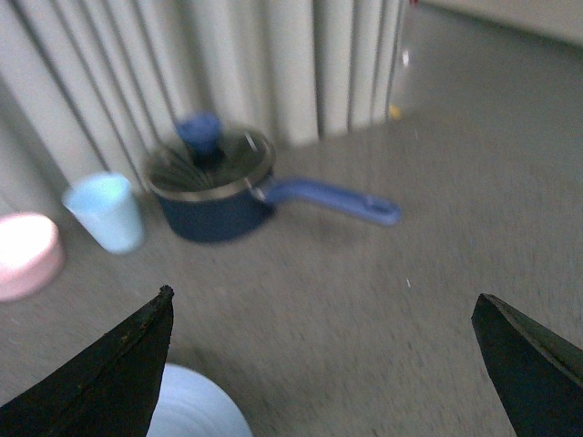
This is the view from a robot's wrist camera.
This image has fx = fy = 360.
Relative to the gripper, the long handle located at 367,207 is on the right.
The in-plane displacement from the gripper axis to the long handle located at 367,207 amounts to 3.0 inches to the right and 4.7 inches down.
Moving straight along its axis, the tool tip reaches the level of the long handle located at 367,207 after 11.3 inches.
